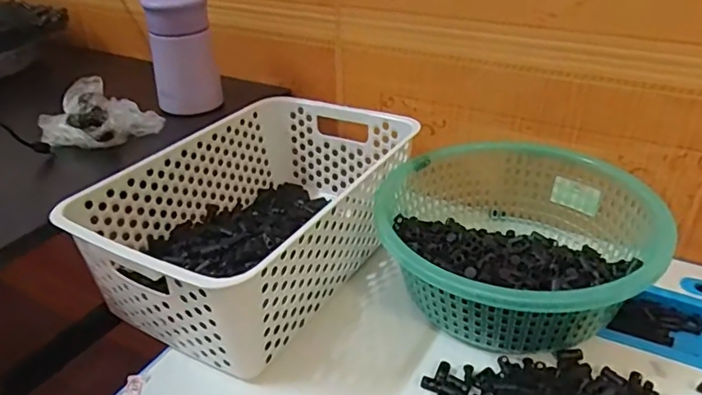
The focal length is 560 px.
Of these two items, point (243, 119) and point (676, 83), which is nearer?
point (676, 83)

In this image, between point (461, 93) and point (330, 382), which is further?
point (461, 93)

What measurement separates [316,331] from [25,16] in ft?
2.51

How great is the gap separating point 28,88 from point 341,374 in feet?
1.67

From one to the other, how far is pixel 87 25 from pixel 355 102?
507mm

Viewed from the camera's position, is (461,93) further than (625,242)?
Yes

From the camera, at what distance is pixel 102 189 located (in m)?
0.49

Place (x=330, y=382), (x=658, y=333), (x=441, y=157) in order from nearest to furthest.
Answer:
(x=330, y=382), (x=658, y=333), (x=441, y=157)

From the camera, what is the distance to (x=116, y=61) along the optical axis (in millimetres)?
903

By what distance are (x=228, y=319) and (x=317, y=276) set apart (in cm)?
9.4

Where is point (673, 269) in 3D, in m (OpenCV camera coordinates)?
(0.310, 0.069, 0.533)

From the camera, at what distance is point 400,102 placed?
2.133 ft

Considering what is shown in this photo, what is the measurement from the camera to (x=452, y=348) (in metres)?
0.45

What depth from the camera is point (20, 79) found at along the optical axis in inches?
26.47

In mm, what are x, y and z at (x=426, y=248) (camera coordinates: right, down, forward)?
(60, 41, 443)

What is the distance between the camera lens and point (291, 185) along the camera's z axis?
0.69 m

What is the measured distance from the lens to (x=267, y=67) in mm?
705

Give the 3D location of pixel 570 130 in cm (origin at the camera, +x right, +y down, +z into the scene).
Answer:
(21.9, -6.7, 55.5)

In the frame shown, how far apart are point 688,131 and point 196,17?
0.51m

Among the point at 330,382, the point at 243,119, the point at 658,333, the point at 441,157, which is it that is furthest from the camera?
the point at 243,119

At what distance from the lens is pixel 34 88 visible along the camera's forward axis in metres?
0.66

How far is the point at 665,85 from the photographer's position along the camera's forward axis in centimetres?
49.7

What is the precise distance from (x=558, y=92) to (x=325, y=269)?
29.1 cm
